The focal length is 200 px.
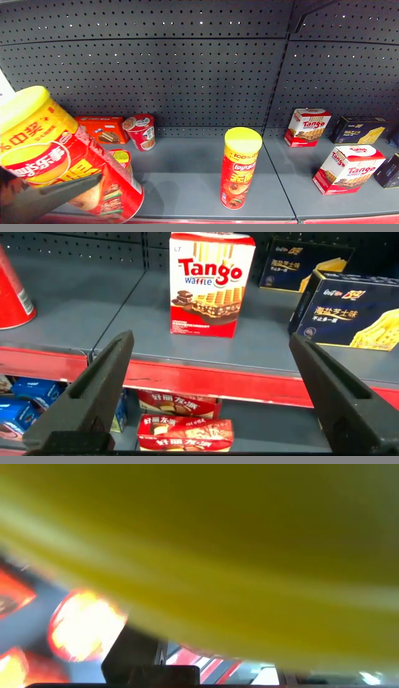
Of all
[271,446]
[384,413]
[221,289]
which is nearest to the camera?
[384,413]

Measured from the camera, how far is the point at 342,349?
31.5cm

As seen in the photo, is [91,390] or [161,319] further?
[161,319]

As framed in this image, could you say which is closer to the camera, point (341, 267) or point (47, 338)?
point (47, 338)

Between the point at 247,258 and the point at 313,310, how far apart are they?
0.411 feet

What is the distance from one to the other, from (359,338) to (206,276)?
0.834ft

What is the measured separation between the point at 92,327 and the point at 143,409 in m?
0.392

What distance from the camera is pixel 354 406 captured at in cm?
7.3

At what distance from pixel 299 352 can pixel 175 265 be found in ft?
0.597

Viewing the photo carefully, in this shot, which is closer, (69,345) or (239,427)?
(69,345)

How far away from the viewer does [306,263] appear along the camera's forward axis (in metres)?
0.418

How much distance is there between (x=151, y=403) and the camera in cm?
61.0

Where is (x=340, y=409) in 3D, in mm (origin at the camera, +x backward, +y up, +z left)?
(-79, -26, -55)

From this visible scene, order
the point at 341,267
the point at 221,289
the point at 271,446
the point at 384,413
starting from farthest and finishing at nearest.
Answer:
the point at 271,446 > the point at 341,267 > the point at 221,289 > the point at 384,413

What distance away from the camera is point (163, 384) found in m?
0.272

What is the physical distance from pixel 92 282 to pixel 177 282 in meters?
0.253

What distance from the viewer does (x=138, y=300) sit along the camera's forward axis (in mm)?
375

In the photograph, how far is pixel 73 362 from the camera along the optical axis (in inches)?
10.71

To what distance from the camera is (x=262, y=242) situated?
0.436m

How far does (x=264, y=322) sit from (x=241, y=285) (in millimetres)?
122

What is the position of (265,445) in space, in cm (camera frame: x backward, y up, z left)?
(-59.1, -29.9, -19.5)

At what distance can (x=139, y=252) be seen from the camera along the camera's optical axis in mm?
454

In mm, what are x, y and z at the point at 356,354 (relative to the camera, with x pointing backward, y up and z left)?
(-308, -17, -241)
